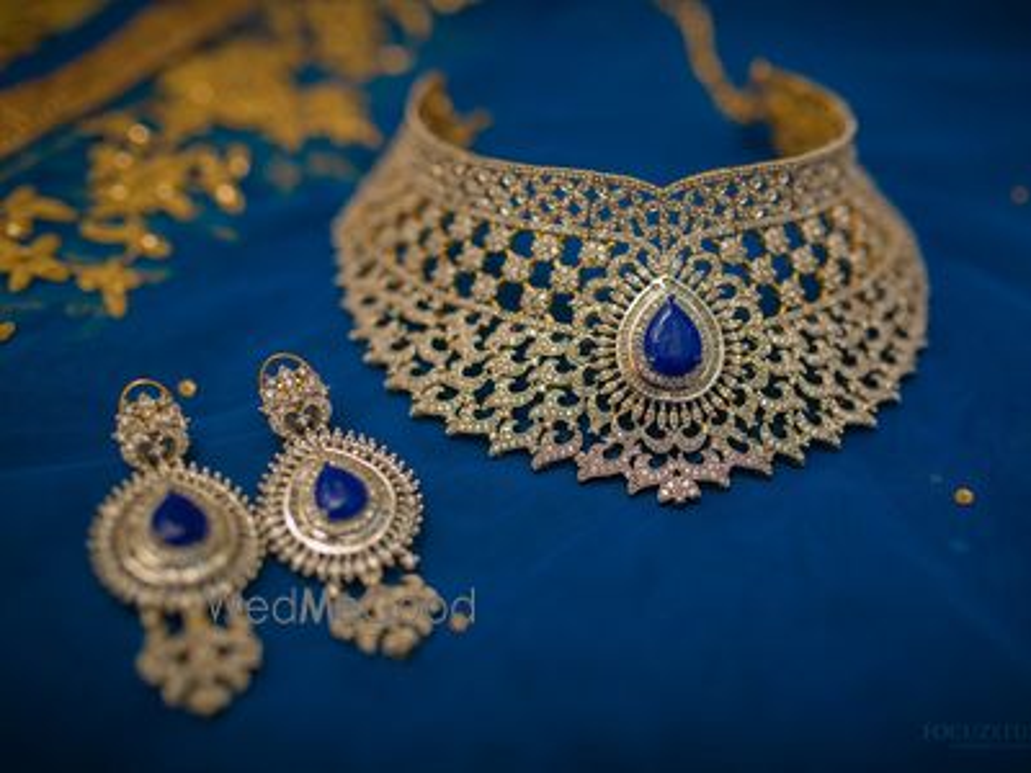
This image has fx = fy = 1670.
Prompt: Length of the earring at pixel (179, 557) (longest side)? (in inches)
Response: 3.3

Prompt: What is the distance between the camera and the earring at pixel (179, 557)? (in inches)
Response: 16.2

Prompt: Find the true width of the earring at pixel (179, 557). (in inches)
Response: 1.6

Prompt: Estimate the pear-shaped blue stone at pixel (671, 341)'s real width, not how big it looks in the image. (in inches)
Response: 0.6

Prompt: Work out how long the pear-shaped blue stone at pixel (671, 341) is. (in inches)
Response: 0.8

